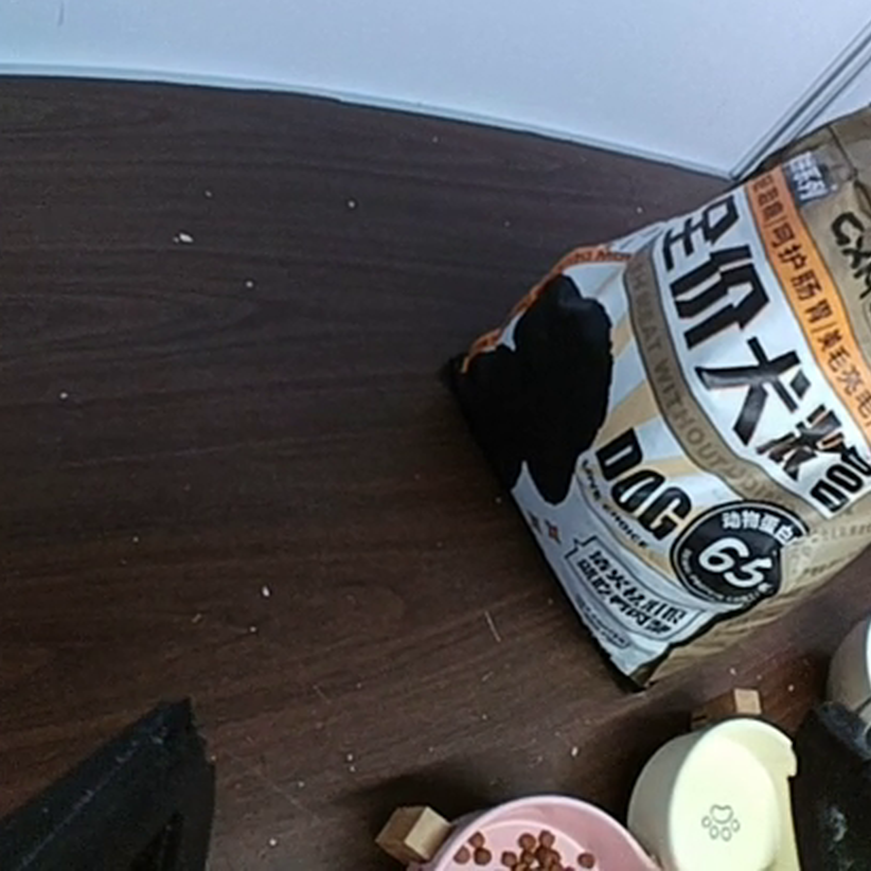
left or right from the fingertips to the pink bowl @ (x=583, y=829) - right
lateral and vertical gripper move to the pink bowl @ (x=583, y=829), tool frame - right: 4.2 cm, down: 24.3 cm
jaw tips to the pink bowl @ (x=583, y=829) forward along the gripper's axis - 12.6 cm
